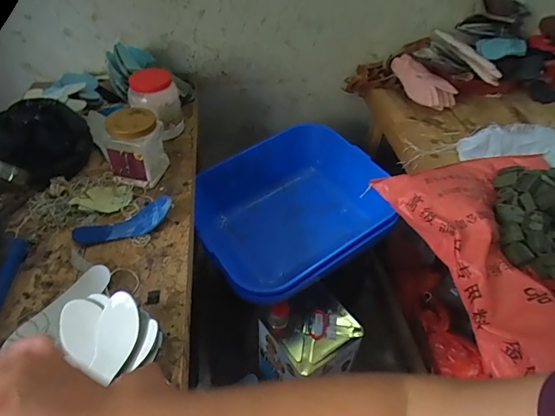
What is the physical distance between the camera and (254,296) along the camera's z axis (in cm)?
108.9

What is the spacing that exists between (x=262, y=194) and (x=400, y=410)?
115.8 cm

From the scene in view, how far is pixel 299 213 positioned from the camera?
4.640ft

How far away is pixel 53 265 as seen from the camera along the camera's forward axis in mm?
861

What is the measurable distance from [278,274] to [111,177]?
0.597 meters

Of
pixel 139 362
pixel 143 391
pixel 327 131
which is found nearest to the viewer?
pixel 143 391

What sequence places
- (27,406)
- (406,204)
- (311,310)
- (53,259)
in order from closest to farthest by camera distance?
(27,406) < (53,259) < (406,204) < (311,310)

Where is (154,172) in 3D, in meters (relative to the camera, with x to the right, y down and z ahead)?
(-0.325, -0.095, 1.043)

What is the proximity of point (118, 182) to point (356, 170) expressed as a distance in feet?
2.493

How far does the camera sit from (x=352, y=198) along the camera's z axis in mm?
1389

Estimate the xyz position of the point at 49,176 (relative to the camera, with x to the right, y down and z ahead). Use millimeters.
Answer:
(-608, -84, 1049)

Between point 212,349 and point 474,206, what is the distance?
0.961m

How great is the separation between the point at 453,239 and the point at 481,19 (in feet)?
3.366

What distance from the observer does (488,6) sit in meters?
1.414

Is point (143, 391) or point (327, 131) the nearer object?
point (143, 391)

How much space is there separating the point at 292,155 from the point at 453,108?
0.619 m

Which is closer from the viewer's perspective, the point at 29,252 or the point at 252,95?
the point at 29,252

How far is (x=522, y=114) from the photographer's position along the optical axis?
4.976 ft

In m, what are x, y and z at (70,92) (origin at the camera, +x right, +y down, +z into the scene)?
(-0.667, -0.375, 1.266)

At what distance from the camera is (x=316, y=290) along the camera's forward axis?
47.90 inches

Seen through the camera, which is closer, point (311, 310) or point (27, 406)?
point (27, 406)

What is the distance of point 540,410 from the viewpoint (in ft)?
0.747

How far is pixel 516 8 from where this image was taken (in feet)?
4.917
